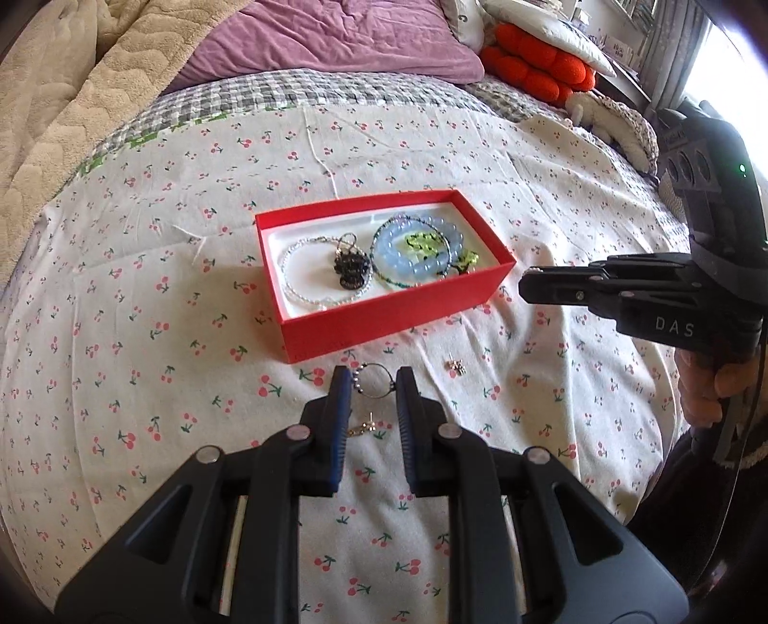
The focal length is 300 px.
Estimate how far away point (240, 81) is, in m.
0.349
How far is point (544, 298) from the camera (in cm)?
14.8
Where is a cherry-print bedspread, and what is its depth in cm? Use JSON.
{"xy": [142, 336], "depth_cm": 17.6}
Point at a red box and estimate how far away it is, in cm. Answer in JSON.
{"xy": [321, 332], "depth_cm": 17.3}
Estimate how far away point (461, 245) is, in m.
0.224
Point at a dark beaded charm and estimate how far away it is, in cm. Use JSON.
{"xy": [353, 265], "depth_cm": 18.5}
